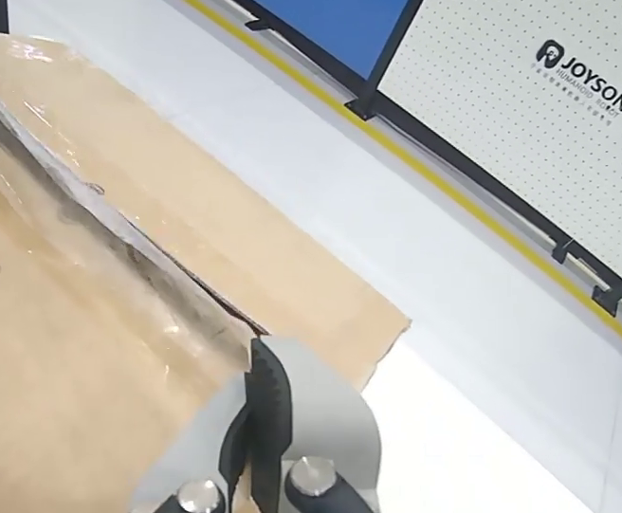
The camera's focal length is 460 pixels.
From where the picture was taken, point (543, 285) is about 206.3 centimeters away.
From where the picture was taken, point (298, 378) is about 9.4 centimeters away.
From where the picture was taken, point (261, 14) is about 273.7 centimeters away.
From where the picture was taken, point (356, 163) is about 213.9 centimeters away.
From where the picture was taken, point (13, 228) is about 19.6 centimeters away.
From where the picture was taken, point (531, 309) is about 191.5 centimeters away.
